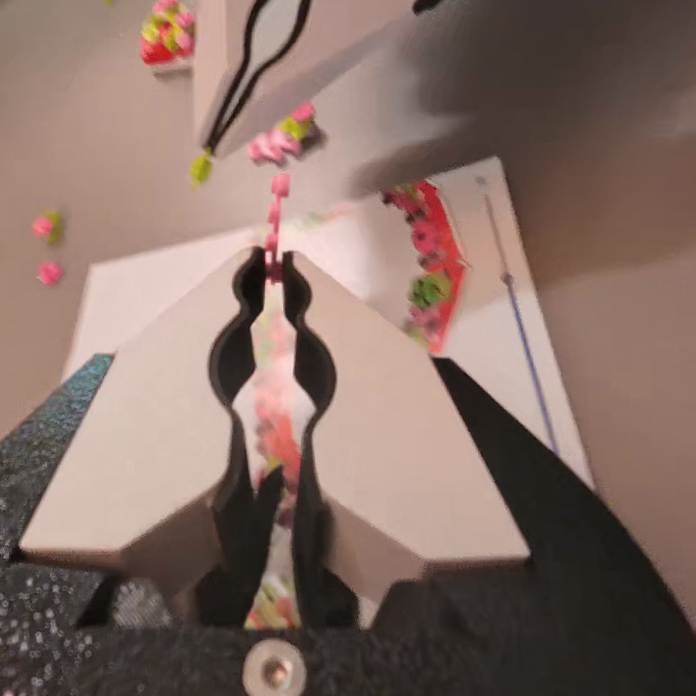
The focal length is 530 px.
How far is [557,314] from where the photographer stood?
16.6 centimetres

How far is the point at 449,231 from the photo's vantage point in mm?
183

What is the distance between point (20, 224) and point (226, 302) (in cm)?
20.2

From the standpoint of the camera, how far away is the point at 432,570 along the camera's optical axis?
68 mm

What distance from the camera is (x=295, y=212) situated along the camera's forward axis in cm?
20.2

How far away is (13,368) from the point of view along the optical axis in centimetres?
20.9

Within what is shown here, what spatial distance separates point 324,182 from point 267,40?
0.098m

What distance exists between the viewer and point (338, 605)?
0.149 metres

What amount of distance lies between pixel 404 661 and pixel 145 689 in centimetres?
2.5

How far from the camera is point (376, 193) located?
0.196 meters

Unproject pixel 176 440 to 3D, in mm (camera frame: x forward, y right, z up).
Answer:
(77, -26, -14)

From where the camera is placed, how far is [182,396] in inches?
3.32

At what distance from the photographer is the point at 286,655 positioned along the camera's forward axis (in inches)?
2.12

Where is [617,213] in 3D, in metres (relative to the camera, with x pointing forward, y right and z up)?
(0.173, 0.080, 0.043)

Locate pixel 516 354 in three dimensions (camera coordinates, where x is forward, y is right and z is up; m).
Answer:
(0.164, 0.047, -0.001)
